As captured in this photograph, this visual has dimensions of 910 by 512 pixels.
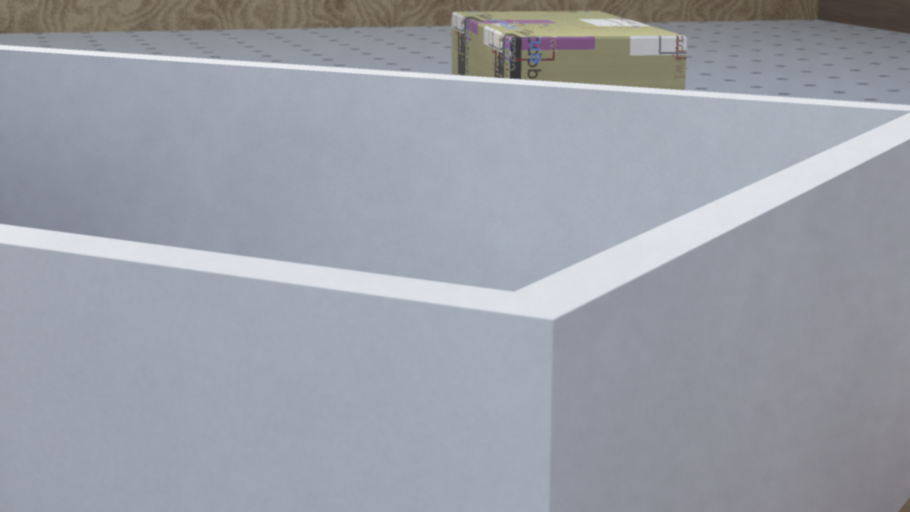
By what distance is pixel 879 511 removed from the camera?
0.316m

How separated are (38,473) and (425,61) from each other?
0.981 m

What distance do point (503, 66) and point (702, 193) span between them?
0.231 m

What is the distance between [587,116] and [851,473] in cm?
11.7

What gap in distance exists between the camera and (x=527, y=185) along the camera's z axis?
0.389 m

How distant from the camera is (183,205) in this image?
43.8 cm

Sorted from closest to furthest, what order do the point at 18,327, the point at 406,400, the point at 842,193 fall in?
the point at 406,400
the point at 18,327
the point at 842,193

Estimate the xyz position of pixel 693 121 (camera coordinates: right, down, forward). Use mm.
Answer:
(52, -29, 367)

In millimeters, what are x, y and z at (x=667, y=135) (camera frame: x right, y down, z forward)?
(47, -27, 370)

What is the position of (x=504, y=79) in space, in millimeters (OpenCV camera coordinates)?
(12, -42, 395)

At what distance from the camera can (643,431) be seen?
202 mm

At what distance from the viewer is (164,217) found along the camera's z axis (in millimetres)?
442

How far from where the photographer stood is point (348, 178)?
0.412 metres

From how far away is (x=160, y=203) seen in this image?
44.2 cm

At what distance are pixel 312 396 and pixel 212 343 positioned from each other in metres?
0.015

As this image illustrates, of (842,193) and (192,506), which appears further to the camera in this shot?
(842,193)

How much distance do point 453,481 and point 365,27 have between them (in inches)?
51.26

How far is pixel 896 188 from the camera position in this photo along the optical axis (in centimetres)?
30.0

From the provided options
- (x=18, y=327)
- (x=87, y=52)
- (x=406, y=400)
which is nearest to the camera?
(x=406, y=400)

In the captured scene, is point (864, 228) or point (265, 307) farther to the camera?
point (864, 228)

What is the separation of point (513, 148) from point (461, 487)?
0.211 m

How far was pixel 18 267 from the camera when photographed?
0.689ft
